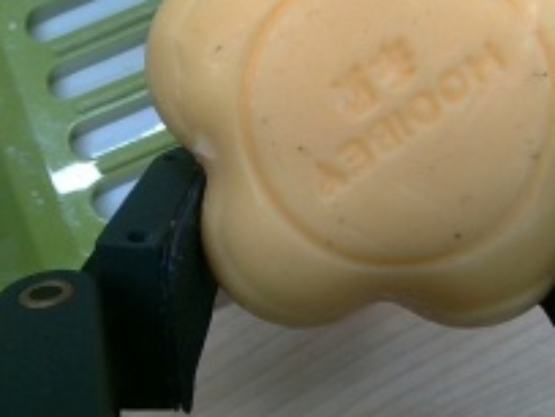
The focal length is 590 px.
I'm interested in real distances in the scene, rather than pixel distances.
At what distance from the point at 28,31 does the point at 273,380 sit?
12.0 centimetres

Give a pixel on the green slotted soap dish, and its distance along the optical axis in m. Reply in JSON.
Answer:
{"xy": [28, 42], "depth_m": 0.167}

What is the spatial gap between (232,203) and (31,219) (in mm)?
112

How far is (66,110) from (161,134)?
0.028 metres

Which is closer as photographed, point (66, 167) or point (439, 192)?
point (439, 192)

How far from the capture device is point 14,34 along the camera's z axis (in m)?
0.168

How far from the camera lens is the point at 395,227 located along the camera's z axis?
6.2cm

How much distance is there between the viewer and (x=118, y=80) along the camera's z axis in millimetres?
167

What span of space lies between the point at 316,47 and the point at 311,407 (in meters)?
0.128

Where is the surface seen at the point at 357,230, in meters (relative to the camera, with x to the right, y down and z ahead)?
(0.009, 0.002, 0.062)

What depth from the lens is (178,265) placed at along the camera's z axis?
0.227 feet

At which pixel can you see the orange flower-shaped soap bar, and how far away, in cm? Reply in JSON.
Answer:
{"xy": [387, 94], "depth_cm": 5.8}

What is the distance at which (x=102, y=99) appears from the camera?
167mm

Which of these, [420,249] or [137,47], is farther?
[137,47]

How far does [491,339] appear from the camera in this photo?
0.529ft

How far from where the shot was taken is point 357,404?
0.538ft

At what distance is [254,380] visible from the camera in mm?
166

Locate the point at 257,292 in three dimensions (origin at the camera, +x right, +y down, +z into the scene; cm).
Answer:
(-0.2, 0.9, 6.7)

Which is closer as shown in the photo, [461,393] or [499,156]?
[499,156]
